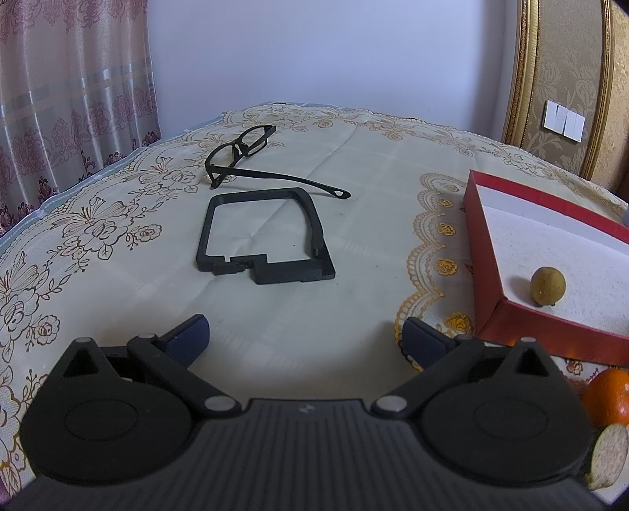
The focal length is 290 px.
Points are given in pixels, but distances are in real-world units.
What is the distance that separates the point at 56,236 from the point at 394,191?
35.3cm

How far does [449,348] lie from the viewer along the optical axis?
9.1 cm

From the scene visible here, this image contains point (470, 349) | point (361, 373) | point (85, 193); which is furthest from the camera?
point (85, 193)

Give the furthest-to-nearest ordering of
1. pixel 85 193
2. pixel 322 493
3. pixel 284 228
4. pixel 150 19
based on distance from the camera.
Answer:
pixel 150 19 > pixel 85 193 > pixel 284 228 > pixel 322 493

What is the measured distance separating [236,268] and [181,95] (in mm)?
1011

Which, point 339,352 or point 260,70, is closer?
point 339,352

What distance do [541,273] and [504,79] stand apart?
0.812 m

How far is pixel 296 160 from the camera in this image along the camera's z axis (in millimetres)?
345

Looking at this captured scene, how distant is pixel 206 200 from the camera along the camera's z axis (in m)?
0.267

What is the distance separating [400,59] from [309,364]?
0.881 metres

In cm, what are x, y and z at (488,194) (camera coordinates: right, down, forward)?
(18.7, -5.6, 25.7)

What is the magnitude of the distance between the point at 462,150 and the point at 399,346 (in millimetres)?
394

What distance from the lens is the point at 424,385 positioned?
2.59 inches

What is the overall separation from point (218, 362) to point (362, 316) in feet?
0.274

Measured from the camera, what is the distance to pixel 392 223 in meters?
0.239

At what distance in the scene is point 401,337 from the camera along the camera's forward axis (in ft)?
0.495

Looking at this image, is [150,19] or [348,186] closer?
[348,186]

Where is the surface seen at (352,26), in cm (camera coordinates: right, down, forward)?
(13.4, -65.7, 67.5)

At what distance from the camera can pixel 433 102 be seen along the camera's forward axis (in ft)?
2.471

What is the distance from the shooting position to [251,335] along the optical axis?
0.151m

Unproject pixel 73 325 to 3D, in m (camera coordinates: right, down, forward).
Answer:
(-0.152, 0.050, 0.141)

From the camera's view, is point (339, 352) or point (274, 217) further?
point (274, 217)

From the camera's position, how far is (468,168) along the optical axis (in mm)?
354
